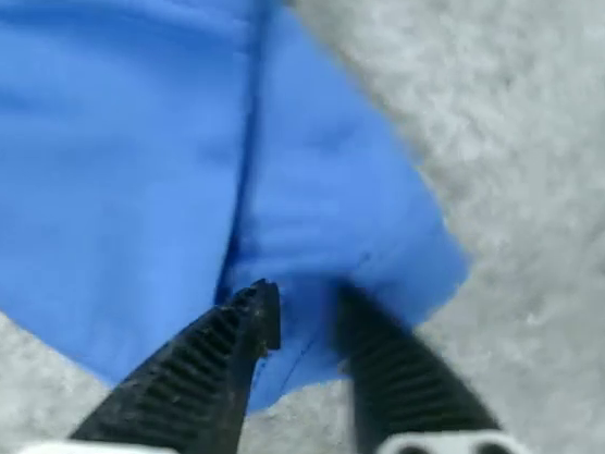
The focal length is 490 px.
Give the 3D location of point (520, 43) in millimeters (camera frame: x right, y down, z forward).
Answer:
(52, -43, 116)

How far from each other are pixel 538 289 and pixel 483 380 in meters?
0.04

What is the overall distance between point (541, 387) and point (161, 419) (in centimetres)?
12.7

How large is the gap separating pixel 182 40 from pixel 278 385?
100 millimetres

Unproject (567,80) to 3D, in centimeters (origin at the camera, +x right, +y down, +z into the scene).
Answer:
(6.4, -3.6, 12.0)

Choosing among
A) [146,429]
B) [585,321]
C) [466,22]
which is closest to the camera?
[146,429]

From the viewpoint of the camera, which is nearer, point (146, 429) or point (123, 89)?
point (146, 429)

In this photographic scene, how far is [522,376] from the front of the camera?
15.8 cm

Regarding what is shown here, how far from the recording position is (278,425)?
0.554 ft

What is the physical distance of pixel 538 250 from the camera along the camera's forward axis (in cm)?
13.9

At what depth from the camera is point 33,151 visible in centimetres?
12.5

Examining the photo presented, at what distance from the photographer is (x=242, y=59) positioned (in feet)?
0.39

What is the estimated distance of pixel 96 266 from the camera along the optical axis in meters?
0.14

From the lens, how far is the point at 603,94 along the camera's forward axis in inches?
4.75

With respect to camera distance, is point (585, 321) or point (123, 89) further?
point (585, 321)

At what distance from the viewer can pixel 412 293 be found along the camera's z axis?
13.8 centimetres

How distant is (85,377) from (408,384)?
11.6cm

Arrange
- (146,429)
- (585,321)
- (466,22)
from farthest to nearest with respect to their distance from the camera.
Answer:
(585,321)
(466,22)
(146,429)

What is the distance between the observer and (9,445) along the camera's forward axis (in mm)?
177

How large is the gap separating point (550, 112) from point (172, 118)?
0.310 ft

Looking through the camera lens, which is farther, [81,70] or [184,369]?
[81,70]

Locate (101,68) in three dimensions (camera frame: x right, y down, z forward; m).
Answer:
(-0.048, -0.038, 0.120)

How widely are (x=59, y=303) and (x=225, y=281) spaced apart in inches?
1.88
